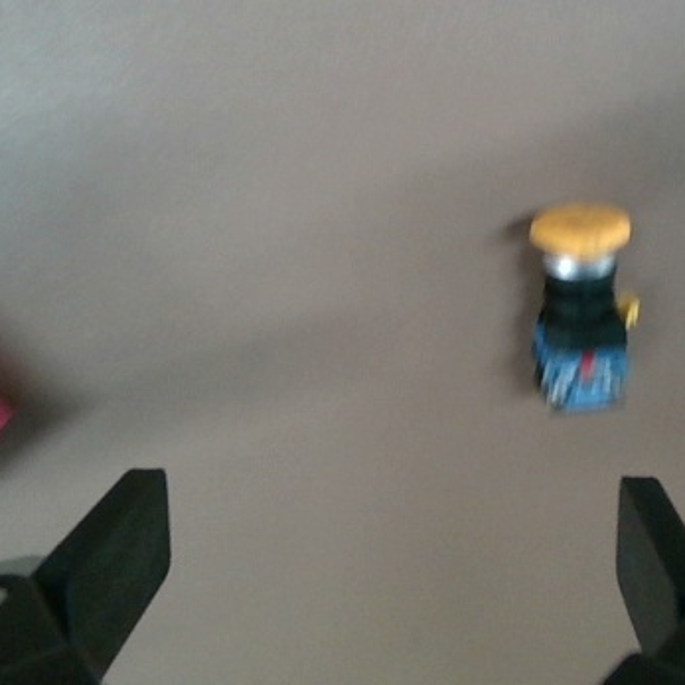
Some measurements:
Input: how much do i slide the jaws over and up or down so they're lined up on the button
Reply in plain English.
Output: Before approaching the button, the arm must first move 6.4 cm right and 1.8 cm up.
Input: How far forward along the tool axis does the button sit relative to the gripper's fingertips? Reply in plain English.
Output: The along-axis distance from the fingertips to the button works out to 14.2 cm.
